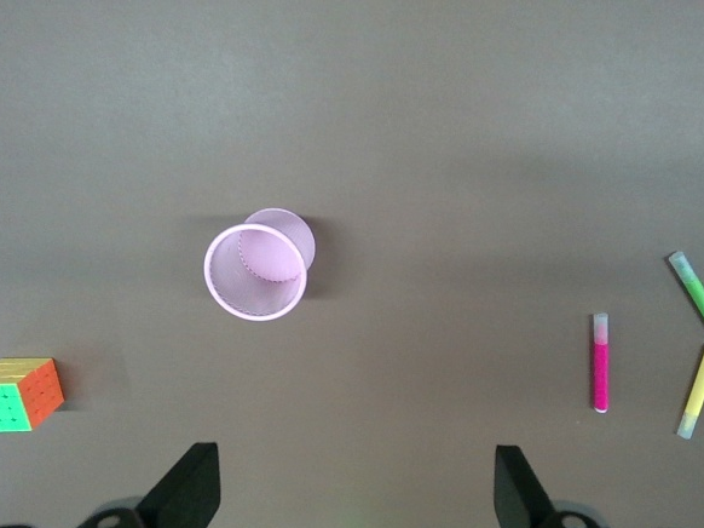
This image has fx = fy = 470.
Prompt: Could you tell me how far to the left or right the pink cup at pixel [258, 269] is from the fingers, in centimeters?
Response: left 13.0

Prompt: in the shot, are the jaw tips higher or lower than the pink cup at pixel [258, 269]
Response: lower

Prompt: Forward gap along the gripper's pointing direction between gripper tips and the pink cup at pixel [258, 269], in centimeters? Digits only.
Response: 35.0

